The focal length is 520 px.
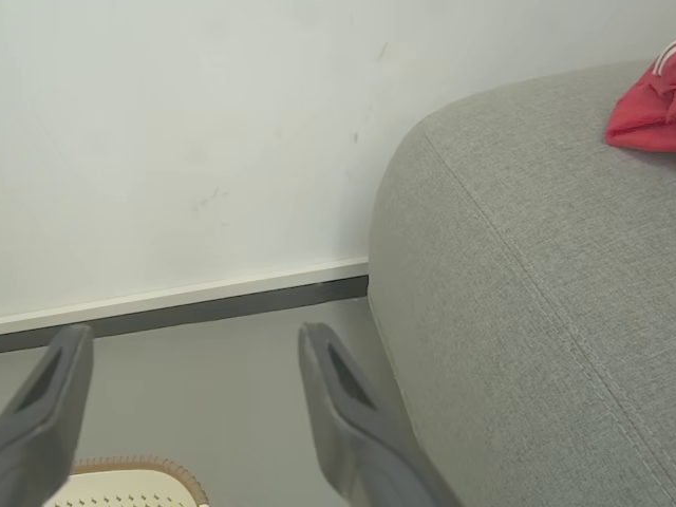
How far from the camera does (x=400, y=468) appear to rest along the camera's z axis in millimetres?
80

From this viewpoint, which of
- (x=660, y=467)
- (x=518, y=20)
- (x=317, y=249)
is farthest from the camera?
(x=317, y=249)

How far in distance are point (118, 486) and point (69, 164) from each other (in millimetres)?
372

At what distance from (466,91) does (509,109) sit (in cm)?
17.8

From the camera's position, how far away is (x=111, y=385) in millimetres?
658

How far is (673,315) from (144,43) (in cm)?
49.4

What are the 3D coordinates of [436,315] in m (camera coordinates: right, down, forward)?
(0.070, 0.046, 0.407)

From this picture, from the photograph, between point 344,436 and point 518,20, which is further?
point 518,20

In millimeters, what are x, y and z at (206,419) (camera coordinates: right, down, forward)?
(-157, 204, 613)

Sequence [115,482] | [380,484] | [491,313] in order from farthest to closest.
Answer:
1. [115,482]
2. [491,313]
3. [380,484]

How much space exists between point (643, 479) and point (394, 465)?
0.710 feet

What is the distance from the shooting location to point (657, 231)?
0.328 metres

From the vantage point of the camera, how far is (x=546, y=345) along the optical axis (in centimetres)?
31.2

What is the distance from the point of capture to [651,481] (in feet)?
0.808

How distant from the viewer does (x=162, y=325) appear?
743mm

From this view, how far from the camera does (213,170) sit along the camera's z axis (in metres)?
0.622

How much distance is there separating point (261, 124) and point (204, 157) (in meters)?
0.077

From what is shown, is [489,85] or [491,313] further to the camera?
[489,85]

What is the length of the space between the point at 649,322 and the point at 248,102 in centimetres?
43.4

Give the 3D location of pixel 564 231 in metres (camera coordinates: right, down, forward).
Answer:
(0.132, -0.012, 0.352)

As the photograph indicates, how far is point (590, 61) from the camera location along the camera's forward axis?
64.7 centimetres

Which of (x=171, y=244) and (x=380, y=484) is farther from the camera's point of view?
(x=171, y=244)

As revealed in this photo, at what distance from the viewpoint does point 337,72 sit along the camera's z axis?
589 millimetres
